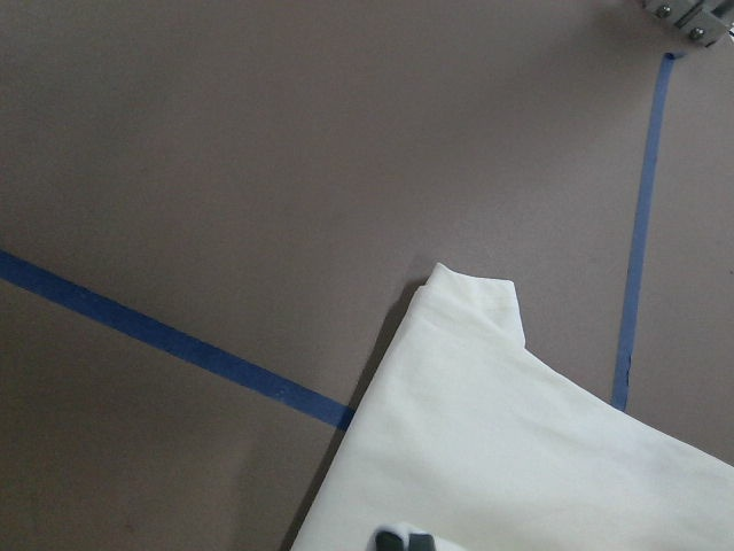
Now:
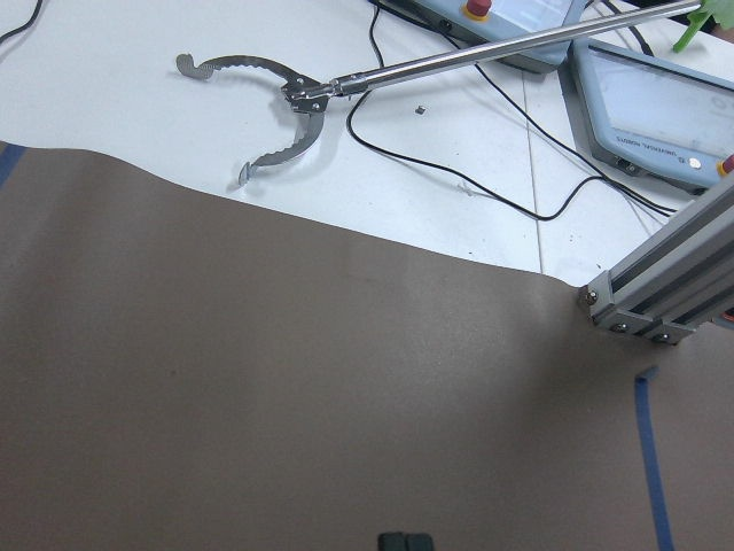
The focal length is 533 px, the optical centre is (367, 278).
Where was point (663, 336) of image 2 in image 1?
[699, 32]
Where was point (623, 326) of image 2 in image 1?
[667, 9]
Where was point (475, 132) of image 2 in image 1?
out of view
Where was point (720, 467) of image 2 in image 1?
[718, 134]
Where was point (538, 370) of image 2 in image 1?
[586, 14]
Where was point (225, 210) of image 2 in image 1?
out of view
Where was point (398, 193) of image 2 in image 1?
out of view
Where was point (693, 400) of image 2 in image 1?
[711, 88]
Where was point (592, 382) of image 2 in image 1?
[628, 40]
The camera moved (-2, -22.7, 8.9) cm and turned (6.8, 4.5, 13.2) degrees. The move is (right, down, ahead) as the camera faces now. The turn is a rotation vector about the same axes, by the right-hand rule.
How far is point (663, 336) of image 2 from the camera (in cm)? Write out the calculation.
In image 1: (699, 32)
Lens distortion: small
Corrected for the turn = (699, 32) rotated by (-6.8, -4.5, -13.2) degrees = (578, 55)
Shift in y = 55 − 336 = -281 px
Pixels from centre = 55 − 278 = -223 px
Depth = (focal length × move down − pixels from centre × move ahead) / shift = (533 × (-22.7) − (-223) × 8.9) / (-281) = (-12099.1 − (-1984.7)) / (-281) = -10114.4 / (-281) = 36.0 cm
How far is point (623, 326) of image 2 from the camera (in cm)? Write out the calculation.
In image 1: (667, 9)
Lens distortion: small
Corrected for the turn = (667, 9) rotated by (-6.8, -4.5, -13.2) degrees = (545, 41)
Shift in y = 41 − 326 = -285 px
Pixels from centre = 41 − 278 = -237 px
Depth = (focal length × move down − pixels from centre × move ahead) / shift = (533 × (-22.7) − (-237) × 8.9) / (-285) = (-12099.1 − (-2109.3)) / (-285) = -9989.8 / (-285) = 35.1 cm
